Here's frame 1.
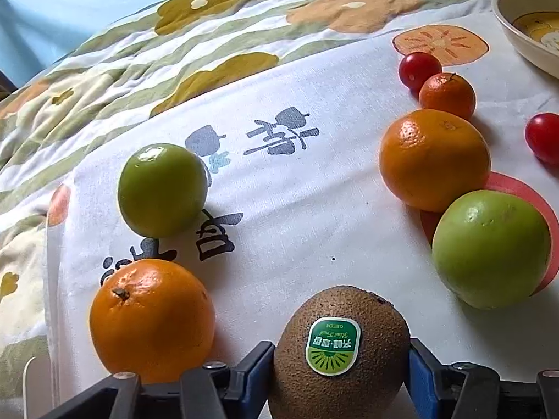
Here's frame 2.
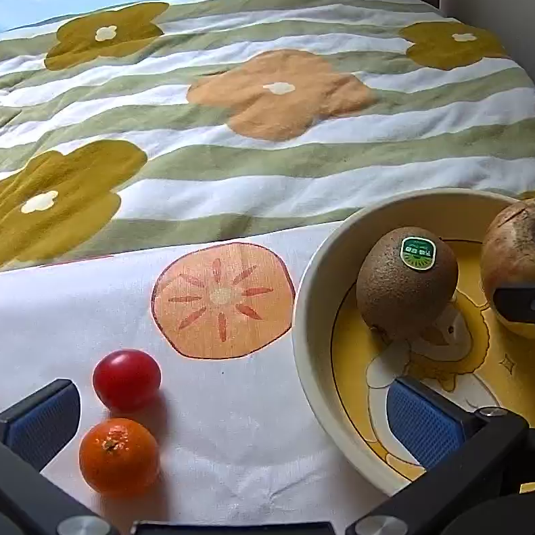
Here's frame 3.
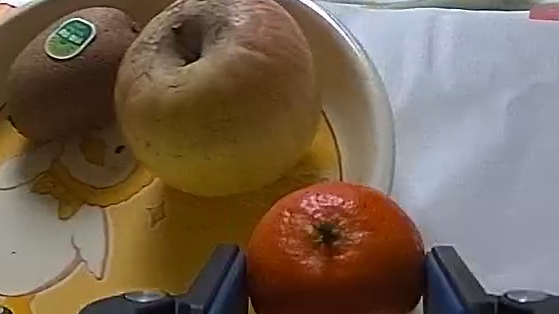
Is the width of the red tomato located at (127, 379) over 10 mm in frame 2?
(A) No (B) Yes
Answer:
B
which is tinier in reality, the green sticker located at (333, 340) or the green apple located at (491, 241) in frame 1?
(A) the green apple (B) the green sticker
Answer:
B
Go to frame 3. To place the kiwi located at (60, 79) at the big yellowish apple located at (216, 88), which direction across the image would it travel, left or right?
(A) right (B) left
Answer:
A
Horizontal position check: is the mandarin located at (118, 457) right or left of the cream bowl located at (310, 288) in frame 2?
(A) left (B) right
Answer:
A
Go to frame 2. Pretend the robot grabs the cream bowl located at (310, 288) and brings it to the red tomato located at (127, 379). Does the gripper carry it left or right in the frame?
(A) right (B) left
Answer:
B
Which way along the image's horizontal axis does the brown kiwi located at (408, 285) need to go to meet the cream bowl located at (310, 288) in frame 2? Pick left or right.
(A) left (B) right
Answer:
A
